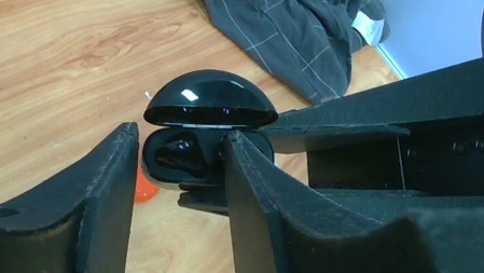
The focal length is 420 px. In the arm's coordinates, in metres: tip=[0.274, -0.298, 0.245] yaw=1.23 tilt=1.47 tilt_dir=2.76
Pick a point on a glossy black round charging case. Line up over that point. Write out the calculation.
Glossy black round charging case: at (204, 104)
Going straight down, the gripper lands at: (65, 260)
Error right in the picture ≈ 0.004 m
Error up in the picture ≈ 0.008 m
Picture right, in the arm's axes = (cos(yaw), sin(yaw)) = (cos(1.23), sin(1.23)) = (0.334, 0.942)
Picture up, in the arm's axes = (-sin(yaw), cos(yaw)) = (-0.942, 0.334)
Move = error right × picture right + error up × picture up = 0.004 × (0.334, 0.942) + 0.008 × (-0.942, 0.334) = (-0.006, 0.006) m
New position = tip + move = (0.274, -0.298) + (-0.006, 0.006) = (0.268, -0.292) m
Distance to move = √((-0.006)² + 0.006²) = 0.008 m
Lined up before the move (within 0.02 m)? 0.008 < 0.02, so yes
